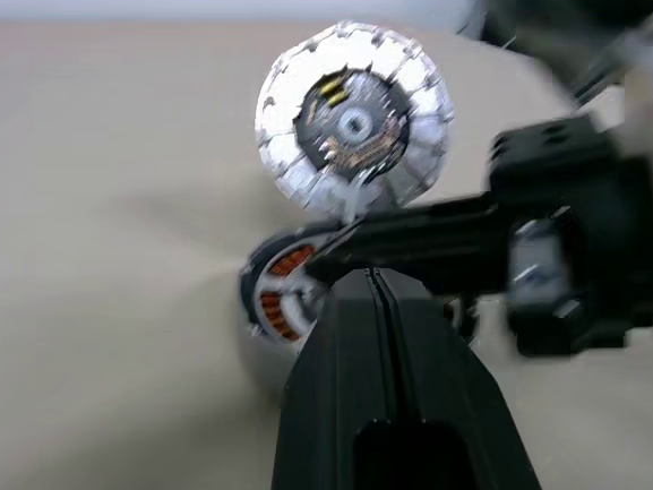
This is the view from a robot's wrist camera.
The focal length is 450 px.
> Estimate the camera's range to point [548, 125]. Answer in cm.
13.1
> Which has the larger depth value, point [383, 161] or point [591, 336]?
point [383, 161]
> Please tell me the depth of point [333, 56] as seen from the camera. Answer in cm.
20.4
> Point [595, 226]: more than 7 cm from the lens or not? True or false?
True.
